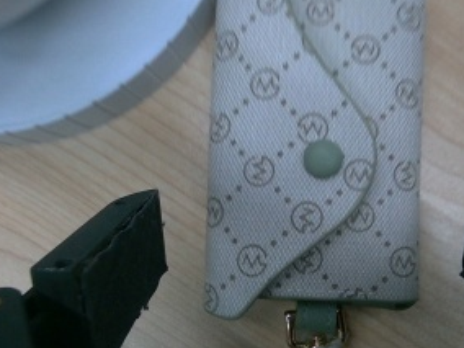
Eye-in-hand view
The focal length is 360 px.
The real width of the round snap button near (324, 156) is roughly 1.0 centimeters.
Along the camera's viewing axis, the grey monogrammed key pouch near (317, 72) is 9.6 centimeters out.
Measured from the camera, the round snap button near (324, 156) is 9.5 centimeters away.
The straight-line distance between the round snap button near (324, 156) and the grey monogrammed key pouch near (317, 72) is 2.3 centimeters.
